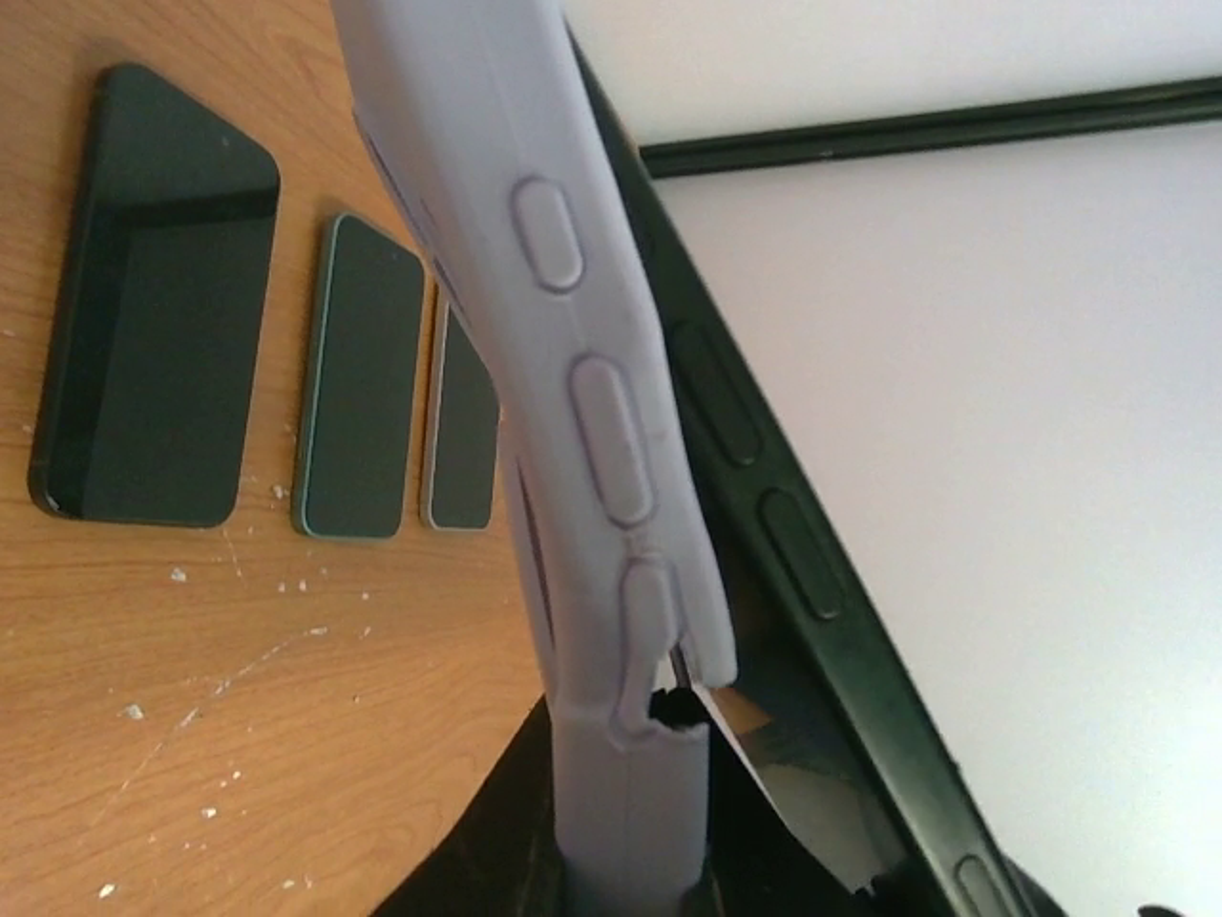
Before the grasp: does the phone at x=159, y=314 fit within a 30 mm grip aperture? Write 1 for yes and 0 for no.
0
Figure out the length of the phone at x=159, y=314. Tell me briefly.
Approximately 146 mm.
